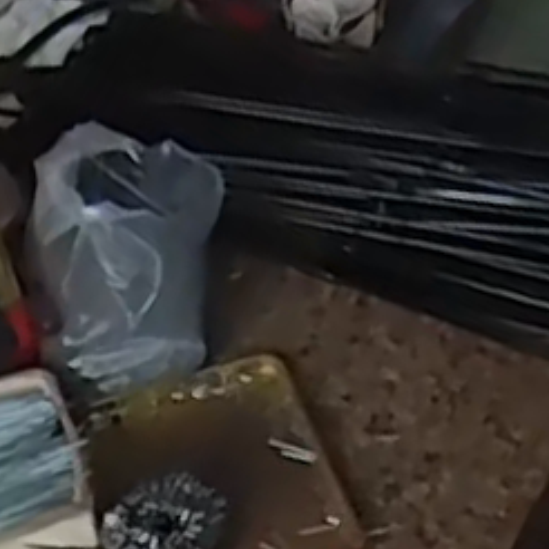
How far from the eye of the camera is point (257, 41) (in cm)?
78.0

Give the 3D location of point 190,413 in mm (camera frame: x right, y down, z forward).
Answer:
(-38, 63, 572)

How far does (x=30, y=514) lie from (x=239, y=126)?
0.808 ft

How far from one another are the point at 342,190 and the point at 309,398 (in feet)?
0.36

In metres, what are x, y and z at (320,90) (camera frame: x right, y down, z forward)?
(0.028, -0.113, 0.775)

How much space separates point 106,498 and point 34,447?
0.05 metres

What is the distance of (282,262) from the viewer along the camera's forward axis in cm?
63.0

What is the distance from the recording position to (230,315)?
63.1 centimetres

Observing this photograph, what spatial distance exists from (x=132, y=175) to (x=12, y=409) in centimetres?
14.2

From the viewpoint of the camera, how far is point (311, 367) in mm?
588

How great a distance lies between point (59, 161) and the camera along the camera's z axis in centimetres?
59.2

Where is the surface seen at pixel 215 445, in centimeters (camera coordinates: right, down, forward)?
(-2.6, 7.6, 56.1)

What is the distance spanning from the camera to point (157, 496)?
20.59 inches

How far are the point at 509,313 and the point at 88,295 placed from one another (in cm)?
19.6

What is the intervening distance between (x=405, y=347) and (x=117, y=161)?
0.548 feet

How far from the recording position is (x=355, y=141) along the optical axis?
2.092 feet

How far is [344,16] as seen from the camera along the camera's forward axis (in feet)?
2.68

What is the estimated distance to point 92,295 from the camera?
1.811ft
